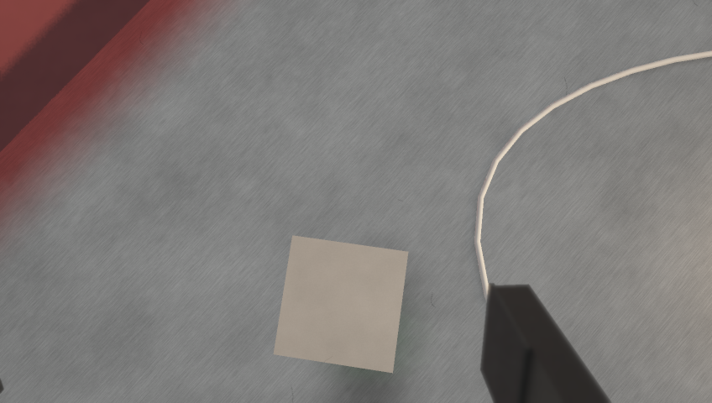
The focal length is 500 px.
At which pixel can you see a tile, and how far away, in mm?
(342,304), 347 mm

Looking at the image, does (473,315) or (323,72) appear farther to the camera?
(323,72)

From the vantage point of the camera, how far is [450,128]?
0.364 meters

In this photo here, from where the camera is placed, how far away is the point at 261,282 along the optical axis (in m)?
0.355

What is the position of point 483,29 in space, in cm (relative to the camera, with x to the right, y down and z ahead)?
(9.5, -12.8, 37.4)

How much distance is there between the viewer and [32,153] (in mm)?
376

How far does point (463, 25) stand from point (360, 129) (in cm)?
11.1

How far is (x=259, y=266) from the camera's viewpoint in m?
0.357

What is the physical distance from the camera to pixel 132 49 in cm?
38.4

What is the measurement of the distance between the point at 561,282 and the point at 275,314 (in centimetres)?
20.0

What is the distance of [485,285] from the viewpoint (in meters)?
0.344

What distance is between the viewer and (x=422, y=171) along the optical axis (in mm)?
361

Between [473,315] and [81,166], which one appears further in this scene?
[81,166]

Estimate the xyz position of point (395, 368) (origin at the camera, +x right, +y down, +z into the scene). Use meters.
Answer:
(0.027, 0.115, 0.343)

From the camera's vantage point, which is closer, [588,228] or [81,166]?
[588,228]

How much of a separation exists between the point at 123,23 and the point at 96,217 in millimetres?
258

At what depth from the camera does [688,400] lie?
1.089 ft

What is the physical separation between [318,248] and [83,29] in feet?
1.116
